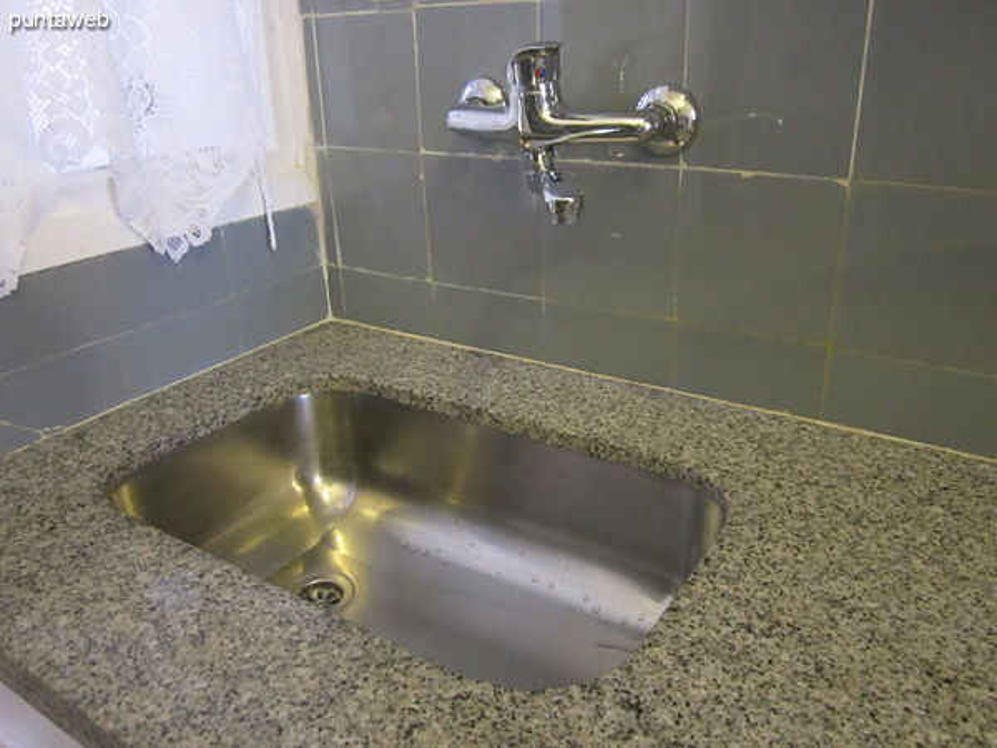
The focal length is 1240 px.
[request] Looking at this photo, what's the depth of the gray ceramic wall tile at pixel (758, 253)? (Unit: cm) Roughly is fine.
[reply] 98 centimeters
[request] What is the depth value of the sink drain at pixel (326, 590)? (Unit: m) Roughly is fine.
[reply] 1.04 meters
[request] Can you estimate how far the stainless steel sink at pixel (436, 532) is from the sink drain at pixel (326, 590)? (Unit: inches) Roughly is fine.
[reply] 4 inches
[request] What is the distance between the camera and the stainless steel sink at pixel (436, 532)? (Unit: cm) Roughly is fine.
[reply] 109 centimeters
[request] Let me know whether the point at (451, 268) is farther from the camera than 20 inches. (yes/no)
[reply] yes
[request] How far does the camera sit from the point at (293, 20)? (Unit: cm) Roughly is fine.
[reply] 114 centimeters
